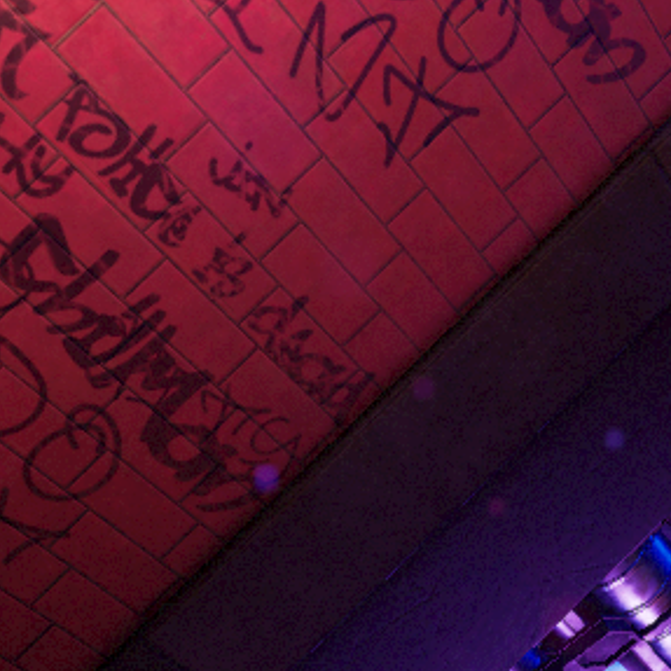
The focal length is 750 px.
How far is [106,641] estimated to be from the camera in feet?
22.6

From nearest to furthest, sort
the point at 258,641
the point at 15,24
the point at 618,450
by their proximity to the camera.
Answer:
the point at 15,24 < the point at 258,641 < the point at 618,450

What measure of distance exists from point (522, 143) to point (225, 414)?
140 inches

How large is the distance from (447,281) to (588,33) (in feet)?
8.04

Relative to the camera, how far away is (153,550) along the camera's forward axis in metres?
6.83

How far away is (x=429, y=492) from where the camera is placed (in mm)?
6788

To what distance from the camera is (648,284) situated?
682cm

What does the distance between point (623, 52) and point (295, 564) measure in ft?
17.9

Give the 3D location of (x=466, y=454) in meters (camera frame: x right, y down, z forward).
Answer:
(1.23, 1.12, 6.79)

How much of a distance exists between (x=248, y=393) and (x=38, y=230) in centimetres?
199

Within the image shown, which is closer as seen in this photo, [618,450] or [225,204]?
[225,204]

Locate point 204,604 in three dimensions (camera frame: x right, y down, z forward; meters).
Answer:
(-1.14, 2.41, 6.64)

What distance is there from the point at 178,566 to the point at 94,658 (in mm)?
1128

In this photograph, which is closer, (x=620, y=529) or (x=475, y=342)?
(x=475, y=342)

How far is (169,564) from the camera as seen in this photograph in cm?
687

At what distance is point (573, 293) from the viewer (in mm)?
6726

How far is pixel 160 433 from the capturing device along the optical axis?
6709 mm

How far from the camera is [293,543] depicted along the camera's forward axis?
667 cm

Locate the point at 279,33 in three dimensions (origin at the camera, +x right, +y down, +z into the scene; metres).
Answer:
(-0.36, -2.27, 6.43)

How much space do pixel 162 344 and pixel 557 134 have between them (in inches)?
154

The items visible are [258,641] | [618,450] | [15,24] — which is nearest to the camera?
[15,24]

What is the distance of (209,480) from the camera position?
6819 millimetres

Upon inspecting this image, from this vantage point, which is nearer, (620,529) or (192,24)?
(192,24)
